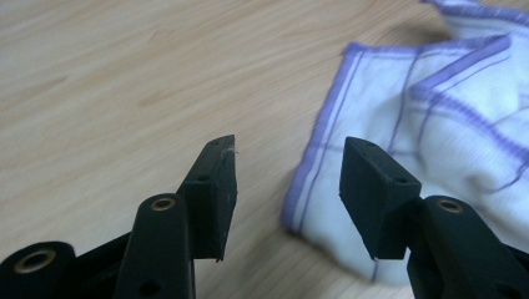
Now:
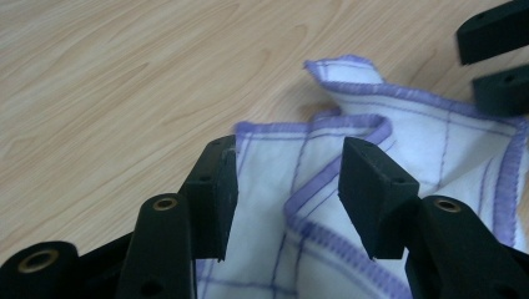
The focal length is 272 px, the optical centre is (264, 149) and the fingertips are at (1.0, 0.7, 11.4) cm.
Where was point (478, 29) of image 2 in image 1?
out of view
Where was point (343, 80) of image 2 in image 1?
[467, 3]
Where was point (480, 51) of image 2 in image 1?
out of view
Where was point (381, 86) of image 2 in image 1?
[504, 10]
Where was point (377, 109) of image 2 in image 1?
[493, 32]
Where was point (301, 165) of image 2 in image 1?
[412, 75]
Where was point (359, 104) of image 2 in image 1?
[476, 28]
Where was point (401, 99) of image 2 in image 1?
[519, 24]
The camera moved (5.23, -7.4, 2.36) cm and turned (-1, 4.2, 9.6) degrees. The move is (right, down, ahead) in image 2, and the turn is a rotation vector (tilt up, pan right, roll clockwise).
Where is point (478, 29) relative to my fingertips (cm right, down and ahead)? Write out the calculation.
In image 1: out of view, so can't triangulate
Estimated depth ≈ 12.7 cm
Right of the camera = (x − centre x) × depth ÷ focal length = (478 − 264) × 12.7 ÷ 272 = 10.0 cm
Down from the camera = (y − centre y) × depth ÷ focal length = (29 − 149) × 12.7 ÷ 272 = -5.6 cm
From the fingertips = (right, down, depth) − fingertips = (10.0, -5.6, 12.7) − (1.0, 0.7, 11.4) = (9.0, -6.3, 1.3) cm
Would the fingertips close on that exact spot? no
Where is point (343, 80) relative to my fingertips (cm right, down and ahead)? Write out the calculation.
In image 1: (467, 3)
Lens distortion: small
Without the rotation = (467, 3) rotated by (1, -4.2, -9.6) degrees = (413, -25)
Disparity in y = -25 − 80 = -105 px
Pixels from centre = -25 − 149 = -174 px
Depth = (focal length × move down − pixels from centre × move ahead) ÷ disparity = (272 × (-7.4) − (-174) × 2.36) ÷ (-105) = (-2012.8 − (-410.64)) ÷ (-105) = -1602.16 ÷ (-105) = 15.3 cm
Right of the camera = (x − centre x) × depth ÷ focal length = (343 − 264) × 15.3 ÷ 272 = 4.4 cm
Down from the camera = (y − centre y) × depth ÷ focal length = (80 − 149) × 15.3 ÷ 272 = -3.9 cm
From the fingertips = (right, down, depth) − fingertips = (4.4, -3.9, 15.3) − (1.0, 0.7, 11.4) = (3.4, -4.6, 3.9) cm
Would the fingertips close on that exact spot? no
